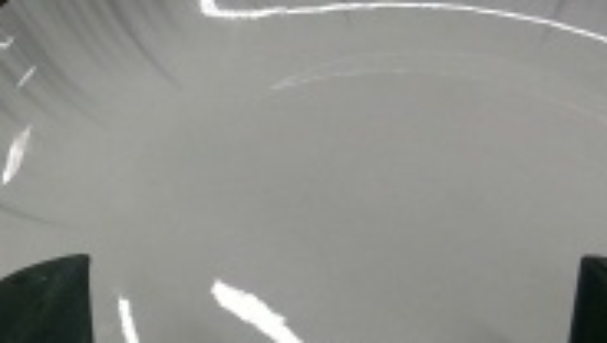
Which object has the greater depth, the point at 298,1 or the point at 265,232?
the point at 298,1
In three-dimensional space, how far apart are the point at 173,278 and the point at 417,21? Spell it out.
nine centimetres
Where along the depth axis is the point at 173,278, counting from the camera? Spell it out.
thirteen centimetres
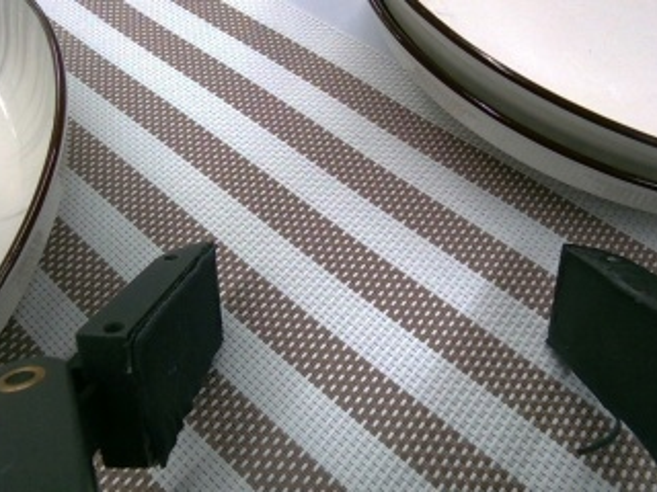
Which object has the greater depth, the point at 210,146 or the point at 504,431?
the point at 210,146
In three-dimensional space, how far apart are the point at 163,292 and the point at 220,355? Spell it out.
three centimetres
Where along the depth axis is the point at 226,216, counting from the camera? Spell it out.
twelve centimetres
